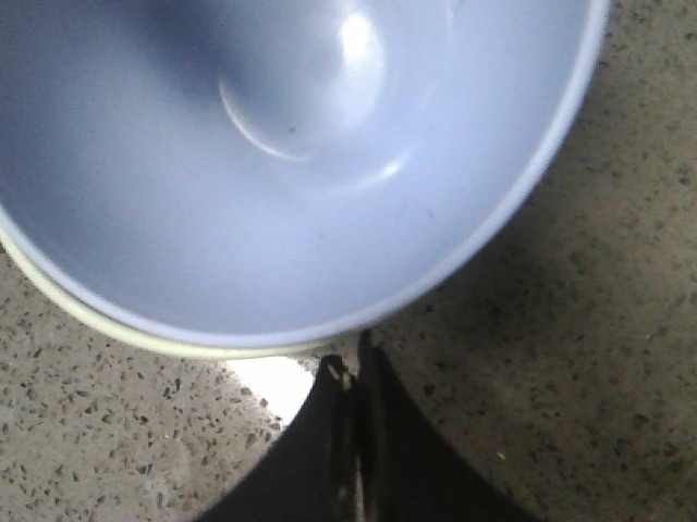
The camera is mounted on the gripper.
The spot at pixel (162, 330) — depth? Use cm. Just the number. 10.5
Is the spot at pixel (272, 50) less than 11 cm out from the lens? Reply YES or NO. NO
What depth would a depth sensor at the camera report for the spot at pixel (65, 76)? Use cm. Just the number. 13.4
Would you say the spot at pixel (366, 392) sits under 16 cm away from the camera? Reply YES or NO. YES
From the camera's point of view, is the spot at pixel (210, 156) more than 36 cm away? Reply YES or NO. NO
